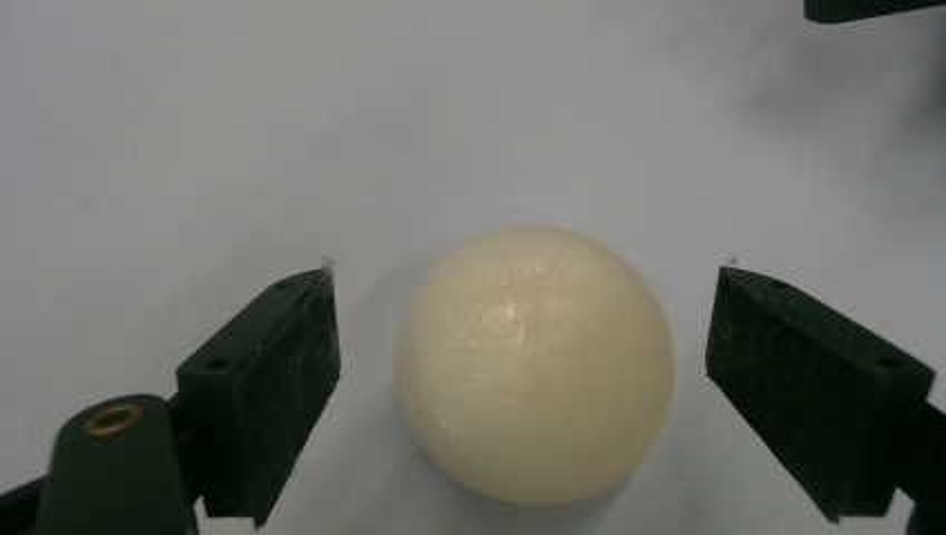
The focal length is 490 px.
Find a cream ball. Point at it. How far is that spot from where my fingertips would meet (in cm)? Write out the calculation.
Where the fingertips would meet: pixel (514, 299), depth ~ 11.4 cm
Cream ball: pixel (534, 362), depth ~ 10.8 cm
Ahead = object depth - fingertip depth = 10.8 - 11.4 = -0.6 cm
Right of the fingertips ~ 0.4 cm
Down from the fingertips ~ 1.4 cm
Distance = sqrt(ahead**2 + right**2 + down**2) = sqrt((-0.6)**2 + 0.4**2 + 1.4**2) = 1.6 cm
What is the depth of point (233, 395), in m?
0.06
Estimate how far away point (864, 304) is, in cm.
15.1
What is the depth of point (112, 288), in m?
0.15
